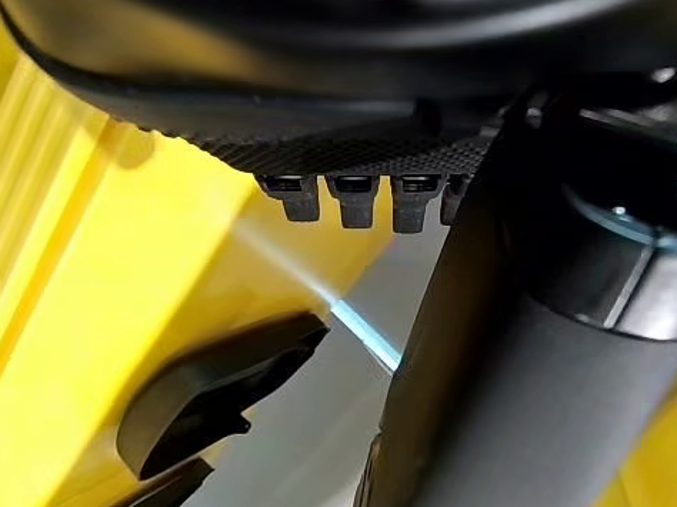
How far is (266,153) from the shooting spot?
81mm

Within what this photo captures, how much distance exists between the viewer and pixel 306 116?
6.3 cm

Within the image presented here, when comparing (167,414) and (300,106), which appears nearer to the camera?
(300,106)

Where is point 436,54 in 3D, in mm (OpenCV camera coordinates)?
(12, -24, 52)

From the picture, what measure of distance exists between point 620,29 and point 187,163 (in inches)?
9.11

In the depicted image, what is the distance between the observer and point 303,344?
0.516 metres

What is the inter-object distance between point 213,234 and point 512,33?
27.6 cm

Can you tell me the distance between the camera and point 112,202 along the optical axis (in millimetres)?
231

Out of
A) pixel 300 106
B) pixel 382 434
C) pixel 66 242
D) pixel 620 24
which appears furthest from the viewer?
pixel 66 242

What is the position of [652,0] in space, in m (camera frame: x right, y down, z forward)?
(0.030, -0.024, 0.038)

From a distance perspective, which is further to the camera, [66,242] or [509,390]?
[66,242]

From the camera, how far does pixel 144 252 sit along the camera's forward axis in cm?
27.2

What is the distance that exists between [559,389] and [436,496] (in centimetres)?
3.2

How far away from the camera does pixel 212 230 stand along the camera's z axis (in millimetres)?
299

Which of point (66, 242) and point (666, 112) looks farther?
point (66, 242)

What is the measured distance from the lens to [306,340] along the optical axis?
1.721 feet

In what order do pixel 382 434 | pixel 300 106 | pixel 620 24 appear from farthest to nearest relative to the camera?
pixel 382 434
pixel 300 106
pixel 620 24

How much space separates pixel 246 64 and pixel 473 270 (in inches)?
1.63

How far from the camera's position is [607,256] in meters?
0.049

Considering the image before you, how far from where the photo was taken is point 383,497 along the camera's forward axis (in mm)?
86

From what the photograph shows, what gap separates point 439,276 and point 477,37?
3.6 centimetres

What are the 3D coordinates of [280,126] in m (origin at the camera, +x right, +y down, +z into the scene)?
(-0.008, -0.019, 0.067)
